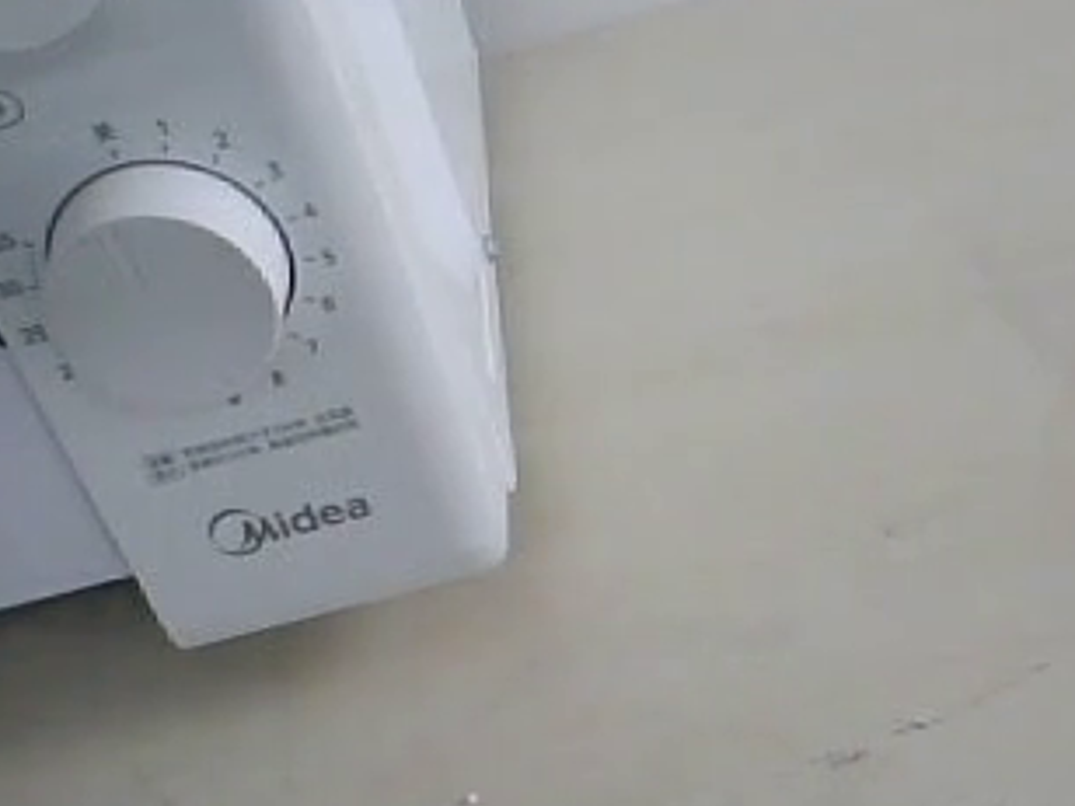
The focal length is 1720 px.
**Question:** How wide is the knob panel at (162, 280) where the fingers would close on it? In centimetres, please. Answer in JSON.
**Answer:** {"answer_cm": 4}

